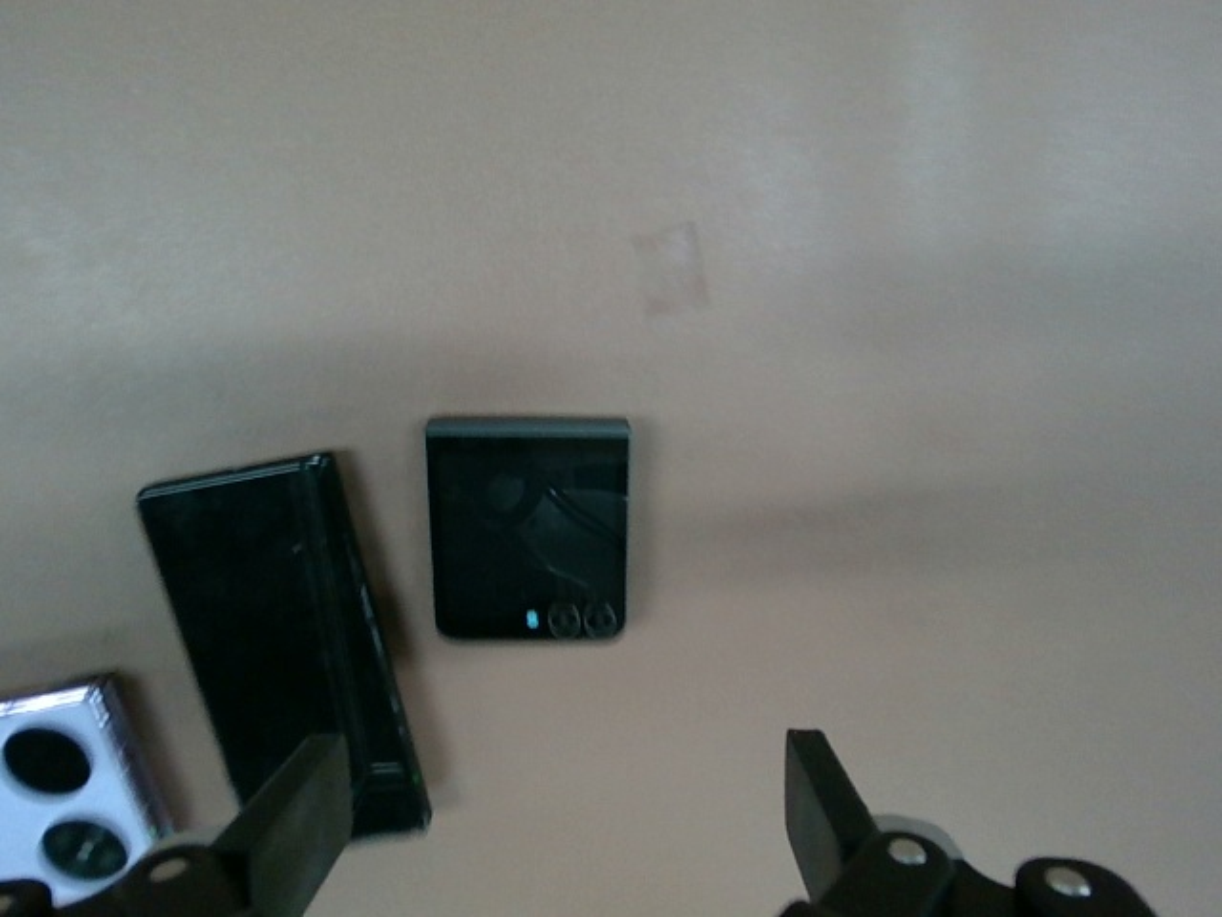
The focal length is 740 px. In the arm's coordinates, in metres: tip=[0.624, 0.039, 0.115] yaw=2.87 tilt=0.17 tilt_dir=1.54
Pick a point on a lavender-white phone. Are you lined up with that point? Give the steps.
Lavender-white phone: at (67, 784)
Going straight down, the gripper lands at: (575, 560)
Error right in the image ≈ -0.198 m
Error up in the image ≈ -0.083 m
Image right, in the arm's axes = (cos(yaw), sin(yaw)) = (cos(2.87), sin(2.87)) = (-0.963, 0.268)
Image up, in the arm's axes = (-sin(yaw), cos(yaw)) = (-0.268, -0.963)
Move = error right * image right + error up * image up = -0.198 * (-0.963, 0.268) + (-0.083) * (-0.268, -0.963) = (0.213, 0.027) m
Goal = tip + move = (0.624, 0.039) + (0.213, 0.027) = (0.837, 0.066) m
Length of the move = sqrt(0.213^2 + 0.027^2) = 0.215 m
Lined up (within 0.02 m)? 0.215 >= 0.02, so no
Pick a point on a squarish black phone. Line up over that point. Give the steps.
Squarish black phone: at (529, 530)
Going straight down, the gripper lands at: (575, 560)
Error right in the image ≈ -0.016 m
Error up in the image ≈ 0.012 m
Image right, in the arm's axes = (cos(yaw), sin(yaw)) = (cos(2.87), sin(2.87)) = (-0.963, 0.268)
Image up, in the arm's axes = (-sin(yaw), cos(yaw)) = (-0.268, -0.963)
Move = error right * image right + error up * image up = -0.016 * (-0.963, 0.268) + 0.012 * (-0.268, -0.963) = (0.012, -0.016) m
Goal = tip + move = (0.624, 0.039) + (0.012, -0.016) = (0.636, 0.023) m
Length of the move = sqrt(0.012^2 + (-0.016)^2) = 0.02000 m
Lined up already (within 0.02 m)? 0.02000 >= 0.02, so no
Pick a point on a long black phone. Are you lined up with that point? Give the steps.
Long black phone: at (277, 640)
Going straight down, the gripper lands at: (575, 560)
Error right in the image ≈ -0.113 m
Error up in the image ≈ -0.028 m
Image right, in the arm's axes = (cos(yaw), sin(yaw)) = (cos(2.87), sin(2.87)) = (-0.963, 0.268)
Image up, in the arm's axes = (-sin(yaw), cos(yaw)) = (-0.268, -0.963)
Move = error right * image right + error up * image up = -0.113 * (-0.963, 0.268) + (-0.028) * (-0.268, -0.963) = (0.116, -0.003) m
Goal = tip + move = (0.624, 0.039) + (0.116, -0.003) = (0.740, 0.036) m
Length of the move = sqrt(0.116^2 + (-0.003)^2) = 0.116 m
Lined up (within 0.02 m)? 0.116 >= 0.02, so no
